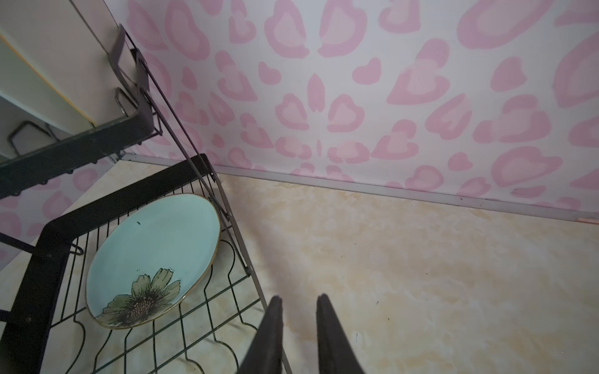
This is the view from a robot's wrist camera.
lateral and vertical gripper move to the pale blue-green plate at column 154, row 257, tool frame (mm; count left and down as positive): (225, 156)
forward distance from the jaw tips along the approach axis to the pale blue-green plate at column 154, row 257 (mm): 193
